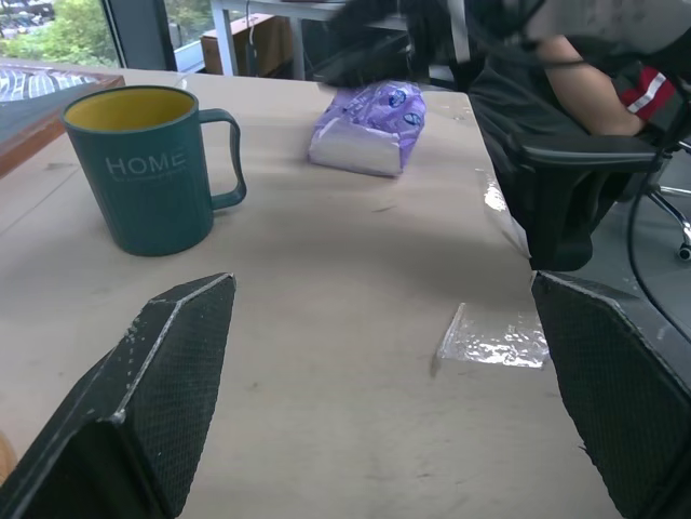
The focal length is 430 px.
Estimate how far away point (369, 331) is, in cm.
24.3
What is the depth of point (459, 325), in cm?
25.0
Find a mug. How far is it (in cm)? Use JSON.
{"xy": [135, 135], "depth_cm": 23.6}
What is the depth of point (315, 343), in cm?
23.5
